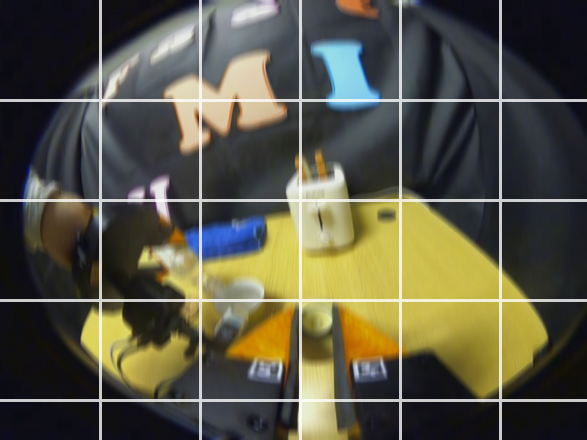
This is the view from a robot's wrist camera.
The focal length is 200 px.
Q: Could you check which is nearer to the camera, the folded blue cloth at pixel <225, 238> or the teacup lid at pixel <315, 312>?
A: the teacup lid
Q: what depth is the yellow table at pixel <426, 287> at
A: 24.4 cm
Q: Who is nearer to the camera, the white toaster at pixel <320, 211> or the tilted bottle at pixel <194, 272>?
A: the tilted bottle
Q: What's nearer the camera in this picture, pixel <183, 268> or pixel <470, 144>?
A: pixel <183, 268>
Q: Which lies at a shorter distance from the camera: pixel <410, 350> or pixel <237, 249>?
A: pixel <410, 350>
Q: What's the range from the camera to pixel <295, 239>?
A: 51.9 cm
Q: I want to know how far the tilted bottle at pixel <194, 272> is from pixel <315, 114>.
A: 55.9 cm
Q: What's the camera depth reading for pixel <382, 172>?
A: 55.4 cm
